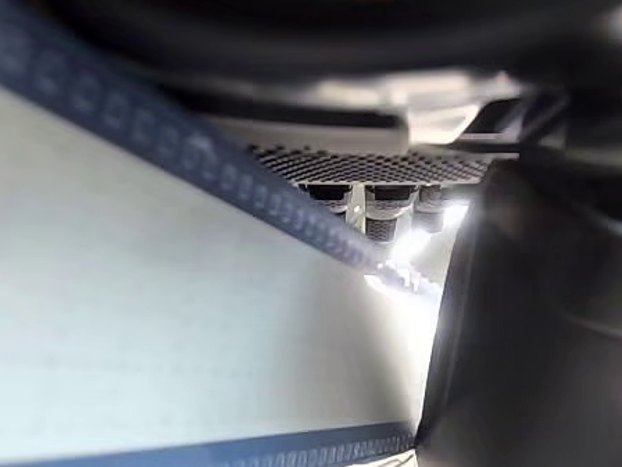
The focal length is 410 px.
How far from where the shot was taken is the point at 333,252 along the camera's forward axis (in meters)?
0.08

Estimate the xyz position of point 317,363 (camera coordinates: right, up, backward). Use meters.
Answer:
(0.001, -0.023, -0.072)

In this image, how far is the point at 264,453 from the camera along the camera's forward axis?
0.06 meters

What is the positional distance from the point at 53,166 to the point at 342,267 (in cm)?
4.8

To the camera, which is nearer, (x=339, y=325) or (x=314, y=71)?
(x=314, y=71)

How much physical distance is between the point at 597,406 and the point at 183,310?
0.173 feet

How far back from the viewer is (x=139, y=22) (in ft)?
0.16

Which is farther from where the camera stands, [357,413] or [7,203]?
[357,413]

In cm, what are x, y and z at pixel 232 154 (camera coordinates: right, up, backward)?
(-1.1, 1.1, -6.3)

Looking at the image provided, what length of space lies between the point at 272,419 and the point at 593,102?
0.06 metres

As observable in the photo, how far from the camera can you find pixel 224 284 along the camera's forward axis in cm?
6.2

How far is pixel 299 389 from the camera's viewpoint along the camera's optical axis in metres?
0.07

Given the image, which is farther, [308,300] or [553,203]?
[308,300]

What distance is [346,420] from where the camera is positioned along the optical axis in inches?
2.97

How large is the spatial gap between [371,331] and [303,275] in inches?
0.90

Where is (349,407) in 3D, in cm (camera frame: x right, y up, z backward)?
(0.7, -3.4, -7.7)

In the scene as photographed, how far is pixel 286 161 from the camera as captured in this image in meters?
0.08

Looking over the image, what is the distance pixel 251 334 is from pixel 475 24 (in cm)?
4.9

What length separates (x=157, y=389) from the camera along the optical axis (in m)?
0.05

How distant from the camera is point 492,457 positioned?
5.2cm
